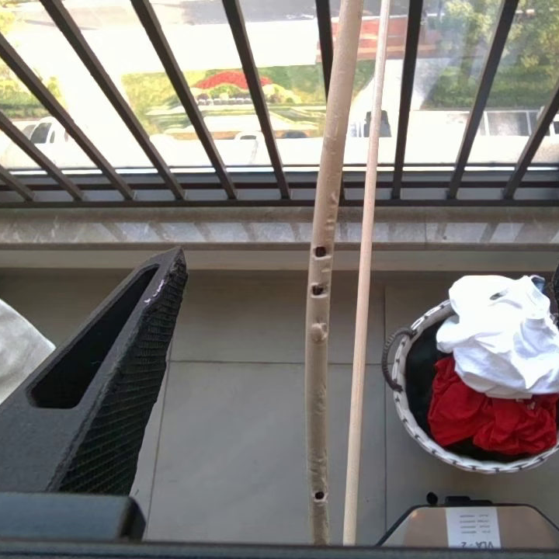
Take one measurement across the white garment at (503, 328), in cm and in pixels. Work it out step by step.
Real span ~ 23.8 cm
Edge pixels: (503, 277), (503, 397)
Apparent span = 397 - 277 = 120 px
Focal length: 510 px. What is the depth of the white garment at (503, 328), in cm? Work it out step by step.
Depth = focal length * real span / apparent span = 510 * 23.8 / 120 = 101.2 cm
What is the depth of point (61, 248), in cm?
128.2
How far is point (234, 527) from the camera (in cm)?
126.8
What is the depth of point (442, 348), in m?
1.017
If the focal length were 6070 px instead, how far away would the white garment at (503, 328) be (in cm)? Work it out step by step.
Depth = focal length * real span / apparent span = 6070 * 23.8 / 120 = 1203.9 cm
